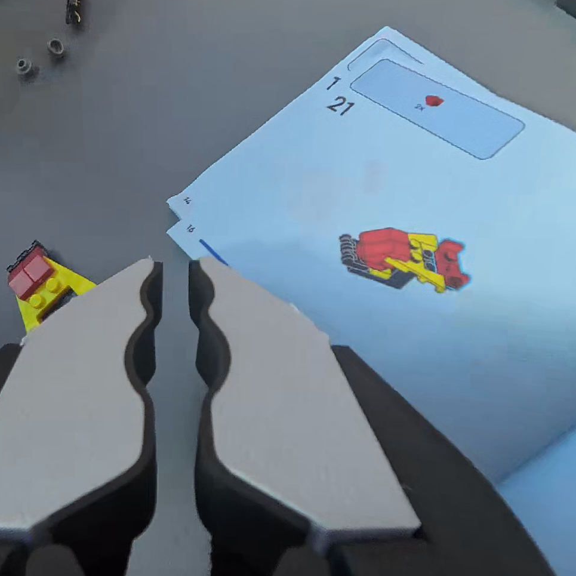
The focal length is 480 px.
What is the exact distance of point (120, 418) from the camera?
0.240ft

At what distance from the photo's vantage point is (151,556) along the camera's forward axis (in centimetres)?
14.7

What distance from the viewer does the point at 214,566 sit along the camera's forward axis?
146 mm

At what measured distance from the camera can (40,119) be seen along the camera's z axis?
0.627 ft

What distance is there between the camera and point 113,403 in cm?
7.6

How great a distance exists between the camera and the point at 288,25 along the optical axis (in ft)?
0.638

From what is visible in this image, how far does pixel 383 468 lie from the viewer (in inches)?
2.99

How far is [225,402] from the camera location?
81mm

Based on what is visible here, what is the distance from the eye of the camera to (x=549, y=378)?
14.5 cm
